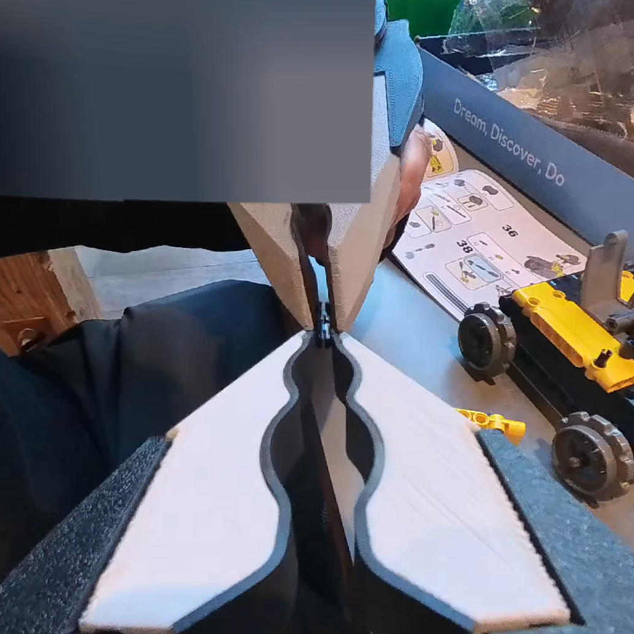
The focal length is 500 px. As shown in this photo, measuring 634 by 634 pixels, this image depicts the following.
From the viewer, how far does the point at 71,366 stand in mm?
392

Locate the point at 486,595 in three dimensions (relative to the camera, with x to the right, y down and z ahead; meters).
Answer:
(0.023, 0.038, 0.061)

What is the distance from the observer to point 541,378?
26.5 cm

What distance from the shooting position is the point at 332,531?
215 mm

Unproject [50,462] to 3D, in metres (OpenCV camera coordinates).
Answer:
(-0.134, 0.077, 0.245)

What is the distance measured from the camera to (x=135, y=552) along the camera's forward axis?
0.225 feet

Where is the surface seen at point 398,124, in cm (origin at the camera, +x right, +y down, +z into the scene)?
(2.8, -6.2, 18.0)

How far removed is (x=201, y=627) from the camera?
5.8 centimetres

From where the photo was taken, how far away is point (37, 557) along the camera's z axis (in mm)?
68

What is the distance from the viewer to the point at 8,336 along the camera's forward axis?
3.342ft

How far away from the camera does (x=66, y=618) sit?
2.33 inches

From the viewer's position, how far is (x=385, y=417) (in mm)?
99
